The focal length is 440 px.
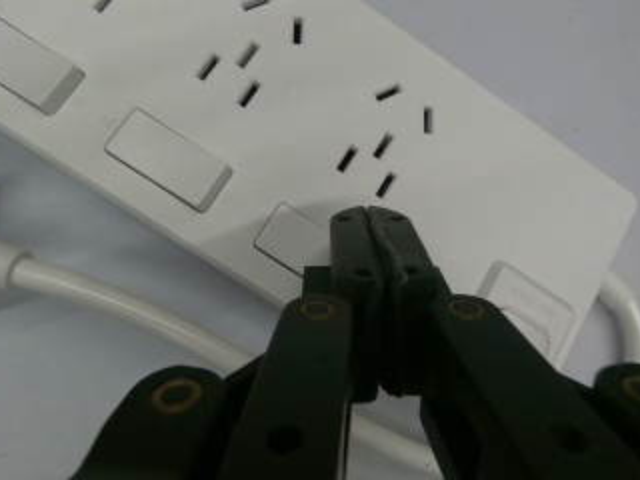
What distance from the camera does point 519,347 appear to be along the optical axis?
2.50 inches

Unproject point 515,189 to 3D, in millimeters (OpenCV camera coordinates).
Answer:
(57, -15, 124)

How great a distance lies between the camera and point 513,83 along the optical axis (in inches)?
6.20

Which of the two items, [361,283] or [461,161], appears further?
[461,161]

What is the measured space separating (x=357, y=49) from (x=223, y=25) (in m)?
0.038

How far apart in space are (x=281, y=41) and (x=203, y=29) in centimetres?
2.1

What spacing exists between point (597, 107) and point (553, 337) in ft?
0.321

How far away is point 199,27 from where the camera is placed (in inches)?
4.66

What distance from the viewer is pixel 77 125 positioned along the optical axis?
0.111 m

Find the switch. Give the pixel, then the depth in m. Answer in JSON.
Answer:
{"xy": [289, 239], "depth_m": 0.113}

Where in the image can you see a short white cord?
(101, 301)

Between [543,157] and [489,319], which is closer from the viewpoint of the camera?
[489,319]

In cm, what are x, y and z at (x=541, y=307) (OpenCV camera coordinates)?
(6.2, 1.9, 11.9)

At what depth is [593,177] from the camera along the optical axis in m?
0.128

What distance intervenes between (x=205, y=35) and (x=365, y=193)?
61mm

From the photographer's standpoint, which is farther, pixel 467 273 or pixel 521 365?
pixel 467 273

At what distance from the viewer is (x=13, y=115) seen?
10.9 centimetres

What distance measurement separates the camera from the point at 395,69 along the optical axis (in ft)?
0.408

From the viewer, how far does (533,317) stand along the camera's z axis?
11.8cm
